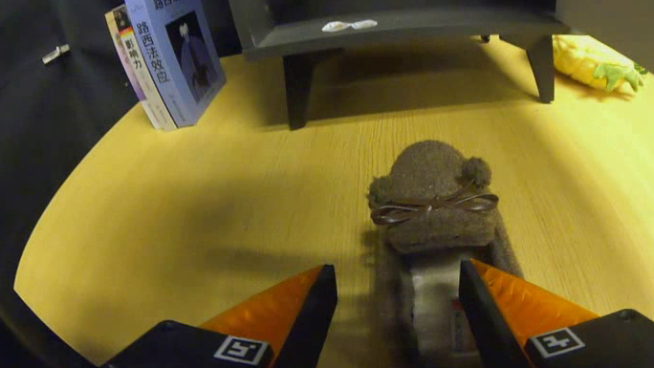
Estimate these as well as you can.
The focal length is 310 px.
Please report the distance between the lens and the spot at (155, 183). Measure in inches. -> 14.0 in
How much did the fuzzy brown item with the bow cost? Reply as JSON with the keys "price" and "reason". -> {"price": null, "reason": "The photo doesn't show what it cost, so I can't tell."}
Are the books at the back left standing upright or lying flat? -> The books are standing upright.
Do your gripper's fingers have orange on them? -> Yes, both of my gripper's fingers have orange parts.
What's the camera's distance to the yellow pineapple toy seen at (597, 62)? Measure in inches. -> 11.1 in
